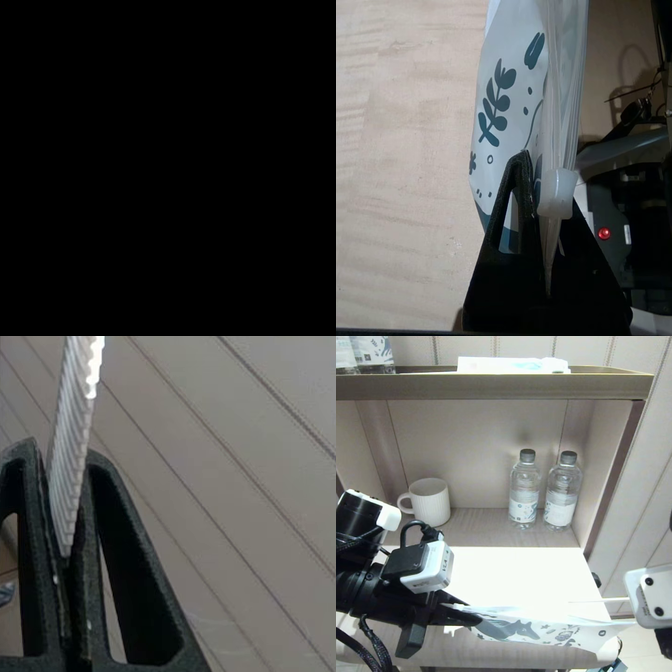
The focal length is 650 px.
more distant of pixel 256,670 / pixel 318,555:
Pixel 256,670.
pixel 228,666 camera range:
104 centimeters.
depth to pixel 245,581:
91 centimeters.
